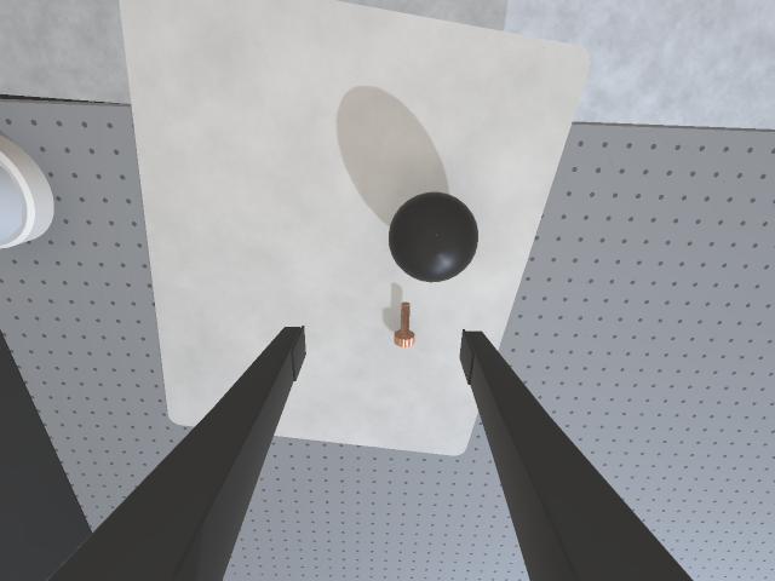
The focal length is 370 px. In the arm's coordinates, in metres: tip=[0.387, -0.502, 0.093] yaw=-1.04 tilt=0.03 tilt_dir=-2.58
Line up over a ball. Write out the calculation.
Ball: at (432, 236)
Where the gripper would land: (385, 228)
Offset right in the picture ≈ 0.030 m
Offset up in the picture ≈ 0.012 m (measured in the arm's xy plane; from this camera angle, the point appears below the landing spot)
Picture right, in the arm's axes = (cos(yaw), sin(yaw)) = (cos(-1.04), sin(-1.04)) = (0.506, -0.862)
Picture up, in the arm's axes = (-sin(yaw), cos(yaw)) = (0.862, 0.506)
Move = offset right * picture right + offset up * picture up = 0.030 * (0.506, -0.862) + 0.012 * (0.862, 0.506) = (0.026, -0.020) m
New position = tip + move = (0.387, -0.502) + (0.026, -0.020) = (0.413, -0.522) m
Length of the move = sqrt(0.026^2 + (-0.020)^2) = 0.033 m
Lined up before the move (within 0.02 m)? 0.033 >= 0.02, so no
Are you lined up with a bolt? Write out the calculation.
Bolt: at (405, 332)
Where the gripper would land: (385, 228)
Offset right in the picture ≈ 0.019 m
Offset up in the picture ≈ -0.092 m
Picture right, in the arm's axes = (cos(yaw), sin(yaw)) = (cos(-1.04), sin(-1.04)) = (0.506, -0.862)
Picture up, in the arm's axes = (-sin(yaw), cos(yaw)) = (0.862, 0.506)
Move = offset right * picture right + offset up * picture up = 0.019 * (0.506, -0.862) + (-0.092) * (0.862, 0.506) = (-0.070, -0.063) m
New position = tip + move = (0.387, -0.502) + (-0.070, -0.063) = (0.317, -0.565) m
Length of the move = sqrt((-0.070)^2 + (-0.063)^2) = 0.094 m
Lined up (within 0.02 m)? 0.094 >= 0.02, so no
